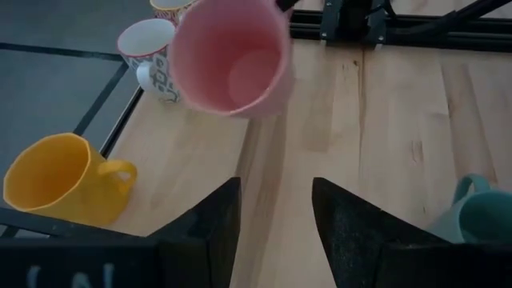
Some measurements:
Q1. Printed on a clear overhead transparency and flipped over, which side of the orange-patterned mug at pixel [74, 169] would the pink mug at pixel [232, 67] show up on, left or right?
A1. Left

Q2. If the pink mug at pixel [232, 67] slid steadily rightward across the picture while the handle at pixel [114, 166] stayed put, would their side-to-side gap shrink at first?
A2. No

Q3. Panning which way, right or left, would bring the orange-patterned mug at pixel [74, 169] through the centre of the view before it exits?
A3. Left

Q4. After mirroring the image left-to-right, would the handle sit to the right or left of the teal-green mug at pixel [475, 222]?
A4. Right

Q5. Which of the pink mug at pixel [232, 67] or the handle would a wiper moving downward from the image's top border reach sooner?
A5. The pink mug

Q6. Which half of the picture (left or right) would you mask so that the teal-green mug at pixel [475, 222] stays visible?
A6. Left

